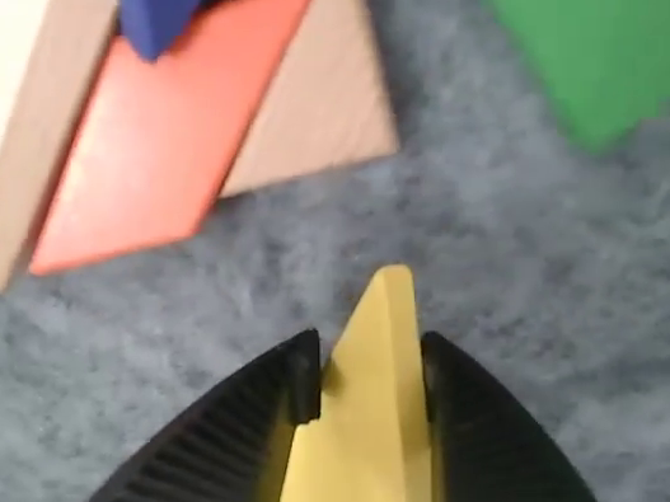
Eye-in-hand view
> Find the distance between point (426, 170) and the camera.
About 0.110 meters
> Tell me if point (618, 375) is beyond 0.2 meters from the camera.
Nope
> i need the depth for point (374, 64)
About 0.095 meters
> Is point (362, 32) less than 0.047 meters out from the lens?
Nope
